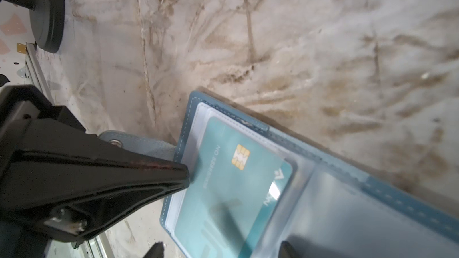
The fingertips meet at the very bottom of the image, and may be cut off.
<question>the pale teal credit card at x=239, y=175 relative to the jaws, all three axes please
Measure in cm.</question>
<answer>0.9 centimetres to the right; 2.9 centimetres up; 2.0 centimetres forward</answer>
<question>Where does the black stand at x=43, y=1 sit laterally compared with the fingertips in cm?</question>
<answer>24.5 centimetres to the left</answer>
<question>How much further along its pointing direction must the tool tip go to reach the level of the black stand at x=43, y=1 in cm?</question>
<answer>24.9 centimetres</answer>
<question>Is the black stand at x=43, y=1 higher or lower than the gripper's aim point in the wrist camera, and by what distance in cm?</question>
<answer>13.3 centimetres up</answer>
